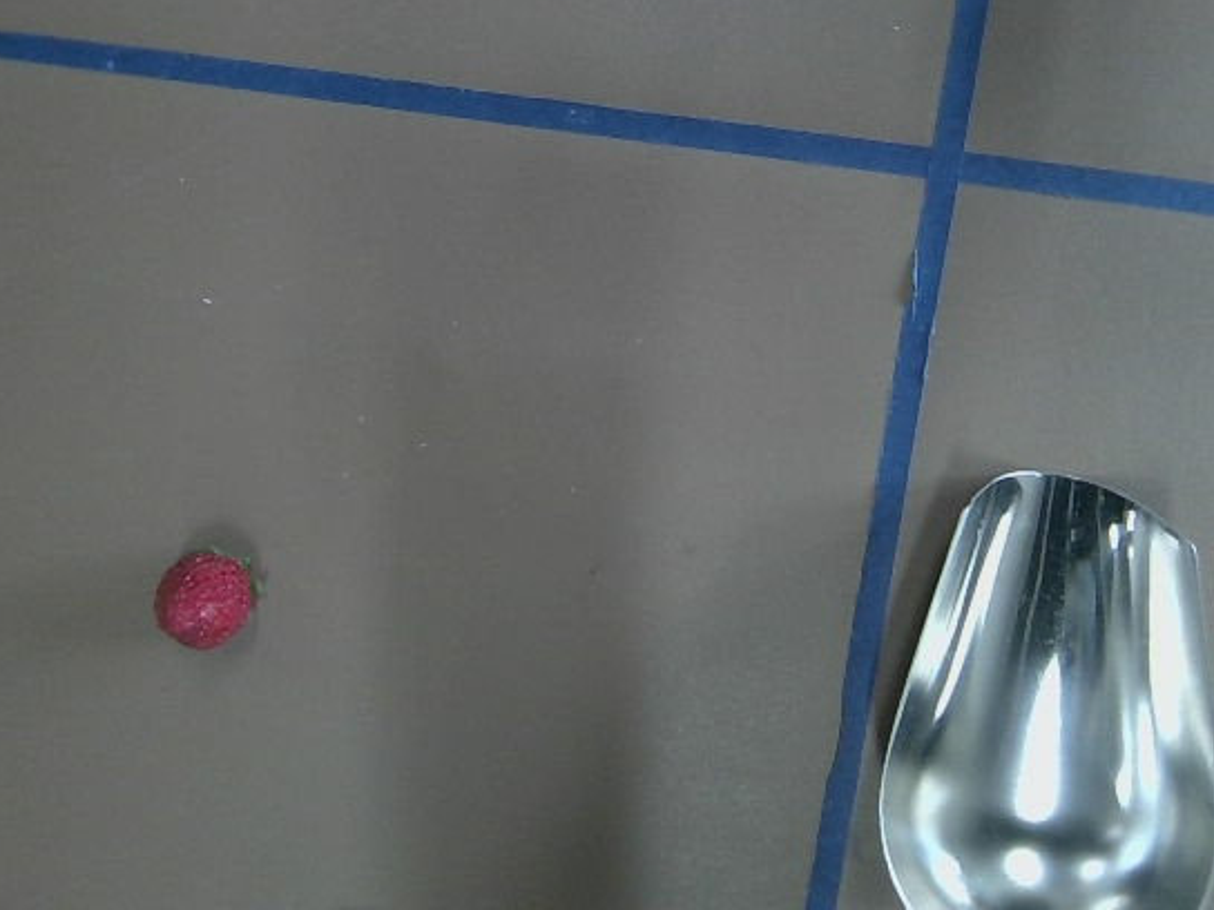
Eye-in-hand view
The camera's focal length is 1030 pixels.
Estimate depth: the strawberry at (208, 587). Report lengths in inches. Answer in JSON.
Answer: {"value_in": 13.5}
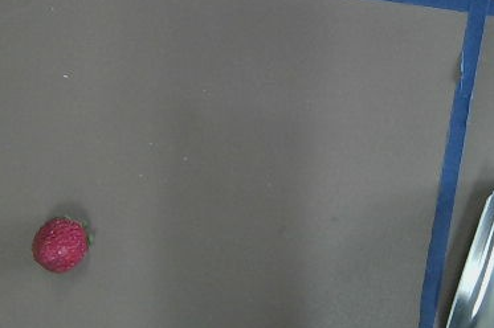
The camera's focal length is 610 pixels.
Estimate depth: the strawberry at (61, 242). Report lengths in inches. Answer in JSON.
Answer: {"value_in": 14.1}
